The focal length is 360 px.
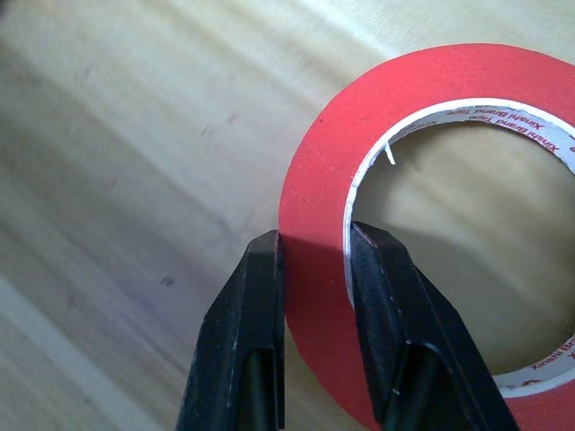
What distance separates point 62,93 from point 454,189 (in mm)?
136

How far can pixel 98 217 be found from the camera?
0.12 meters

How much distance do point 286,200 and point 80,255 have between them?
7.2 centimetres

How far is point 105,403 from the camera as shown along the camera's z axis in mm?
109

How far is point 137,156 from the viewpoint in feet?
0.39

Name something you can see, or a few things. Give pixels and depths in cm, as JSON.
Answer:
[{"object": "orange-red tape", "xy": [322, 180], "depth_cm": 9.6}]

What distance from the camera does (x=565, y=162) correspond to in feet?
0.36

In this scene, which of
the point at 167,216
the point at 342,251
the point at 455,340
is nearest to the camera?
the point at 455,340

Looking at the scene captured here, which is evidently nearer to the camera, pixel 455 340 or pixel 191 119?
pixel 455 340

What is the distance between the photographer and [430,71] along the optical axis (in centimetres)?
9.7

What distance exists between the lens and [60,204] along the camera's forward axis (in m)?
0.12

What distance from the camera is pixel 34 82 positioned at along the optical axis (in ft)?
0.41

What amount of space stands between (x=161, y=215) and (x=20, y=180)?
51 mm

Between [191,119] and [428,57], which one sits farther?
[191,119]

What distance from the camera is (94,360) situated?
111mm

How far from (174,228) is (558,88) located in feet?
0.39

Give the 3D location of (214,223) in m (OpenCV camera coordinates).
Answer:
(-0.022, 0.003, 0.113)

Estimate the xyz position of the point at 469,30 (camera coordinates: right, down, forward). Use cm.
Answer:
(6.4, -6.3, 11.9)
